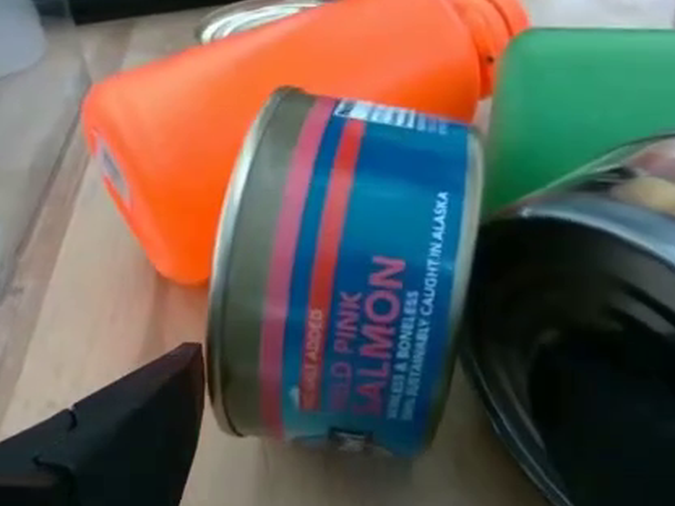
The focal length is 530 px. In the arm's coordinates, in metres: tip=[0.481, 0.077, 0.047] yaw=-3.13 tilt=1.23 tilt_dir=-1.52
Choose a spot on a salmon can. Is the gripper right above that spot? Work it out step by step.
Salmon can: at (336, 287)
Where the gripper would land: (365, 365)
Offset right in the image ~ -0.004 m
Offset up in the image ~ -0.003 m
Image right, in the arm's axes = (cos(yaw), sin(yaw)) = (cos(-3.13), sin(-3.13)) = (-1.000, -0.012)
Image up, in the arm's axes = (-sin(yaw), cos(yaw)) = (0.012, -1.000)
Move = offset right * image right + offset up * image up = -0.004 * (-1.000, -0.012) + (-0.003) * (0.012, -1.000) = (0.004, 0.003) m
Goal = tip + move = (0.481, 0.077) + (0.004, 0.003) = (0.485, 0.080) m
Distance to move = sqrt(0.004**2 + 0.003**2) = 0.005 m
Lined up (within 0.02 m)? 0.005 < 0.02, so yes
